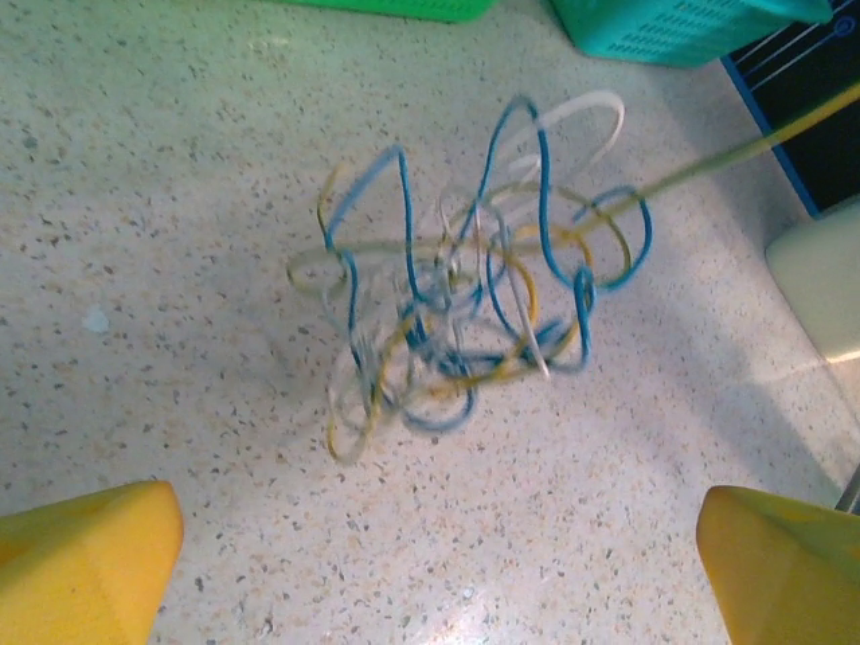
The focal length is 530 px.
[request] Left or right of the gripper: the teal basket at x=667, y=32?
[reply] Right
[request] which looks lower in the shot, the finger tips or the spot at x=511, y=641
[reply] The spot at x=511, y=641
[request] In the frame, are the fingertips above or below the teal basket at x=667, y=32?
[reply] Below
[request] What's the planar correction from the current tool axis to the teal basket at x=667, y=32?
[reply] 172 mm to the right, then 90 mm up
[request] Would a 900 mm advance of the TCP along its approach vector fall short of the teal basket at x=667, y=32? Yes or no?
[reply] No
